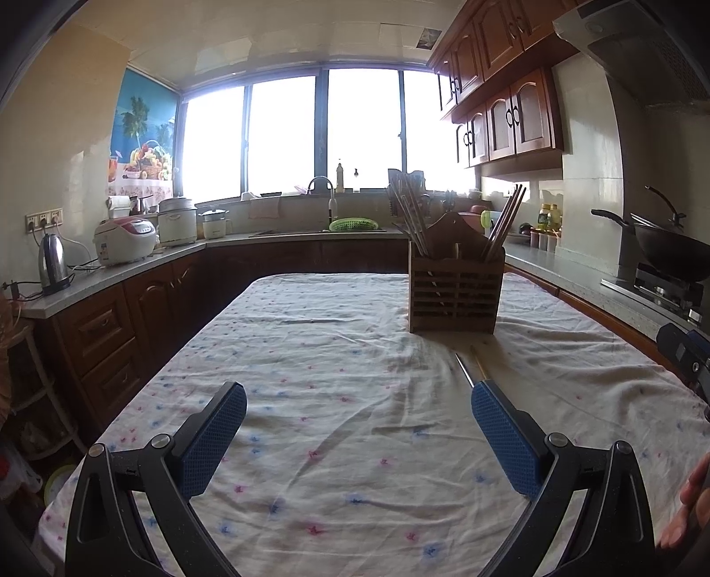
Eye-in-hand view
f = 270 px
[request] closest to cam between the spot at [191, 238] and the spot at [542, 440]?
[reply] spot at [542, 440]
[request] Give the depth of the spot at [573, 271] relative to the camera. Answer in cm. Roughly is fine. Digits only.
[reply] 68
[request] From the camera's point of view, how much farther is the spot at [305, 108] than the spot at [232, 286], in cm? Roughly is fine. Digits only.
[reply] 31
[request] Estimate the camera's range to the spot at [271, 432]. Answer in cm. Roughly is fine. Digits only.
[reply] 23
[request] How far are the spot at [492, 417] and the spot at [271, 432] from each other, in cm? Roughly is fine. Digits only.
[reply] 21
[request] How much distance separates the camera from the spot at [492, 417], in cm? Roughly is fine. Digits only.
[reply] 9
